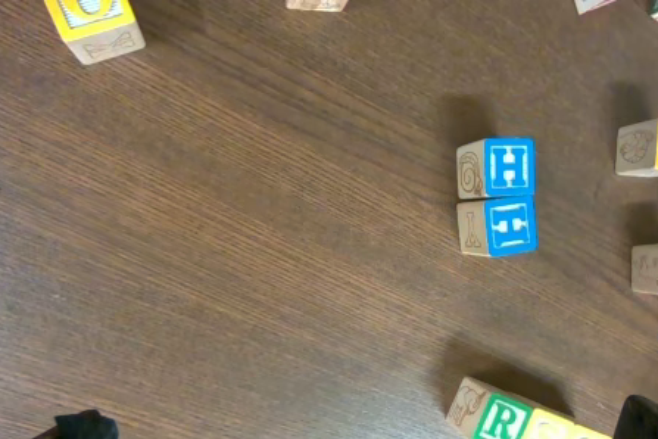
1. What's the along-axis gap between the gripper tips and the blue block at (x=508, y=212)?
The blue block at (x=508, y=212) is 17 cm ahead.
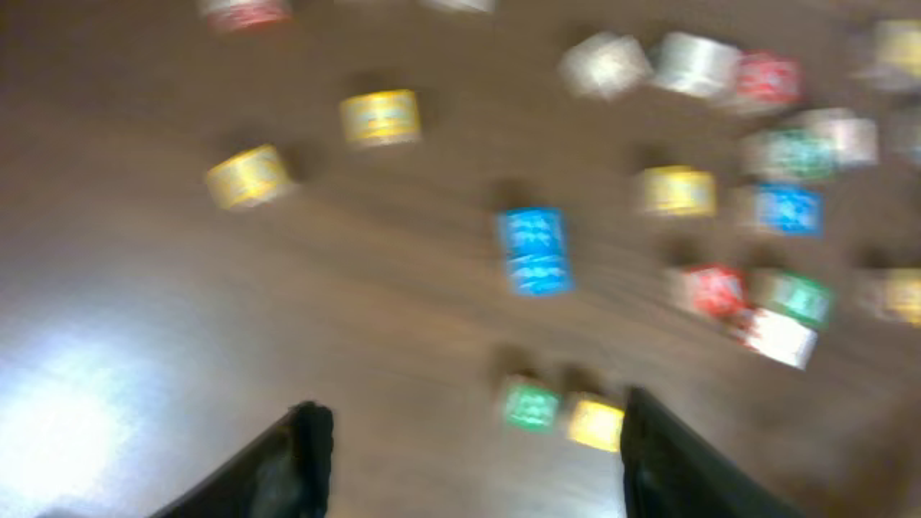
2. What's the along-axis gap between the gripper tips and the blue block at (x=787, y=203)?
The blue block at (x=787, y=203) is 26 cm ahead.
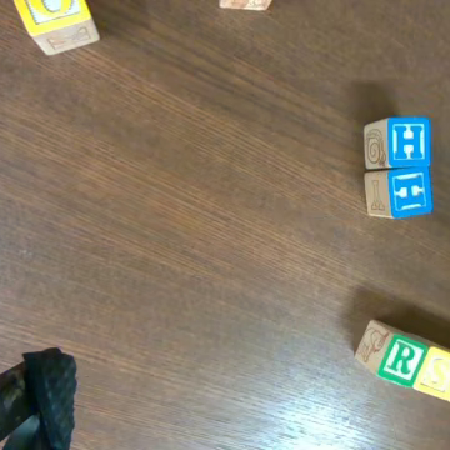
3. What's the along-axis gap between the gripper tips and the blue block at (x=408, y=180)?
The blue block at (x=408, y=180) is 17 cm ahead.
